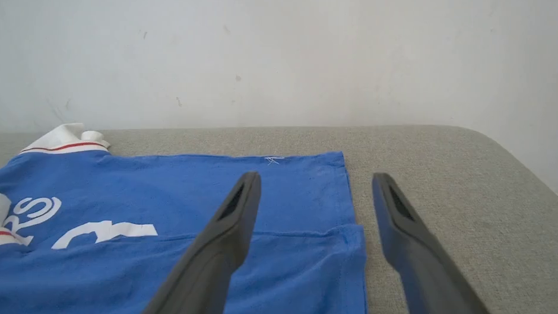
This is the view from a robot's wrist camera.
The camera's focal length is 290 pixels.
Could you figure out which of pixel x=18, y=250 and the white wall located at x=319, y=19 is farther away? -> It would be the white wall located at x=319, y=19.
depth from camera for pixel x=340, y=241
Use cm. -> I'd estimate 25.6 cm.
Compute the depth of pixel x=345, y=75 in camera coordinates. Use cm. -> The camera is 54.2 cm from pixel x=345, y=75.
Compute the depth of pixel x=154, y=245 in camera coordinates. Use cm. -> Close to 26.9 cm.
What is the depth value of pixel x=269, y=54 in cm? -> Around 53.2 cm.
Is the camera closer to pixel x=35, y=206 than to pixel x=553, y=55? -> Yep
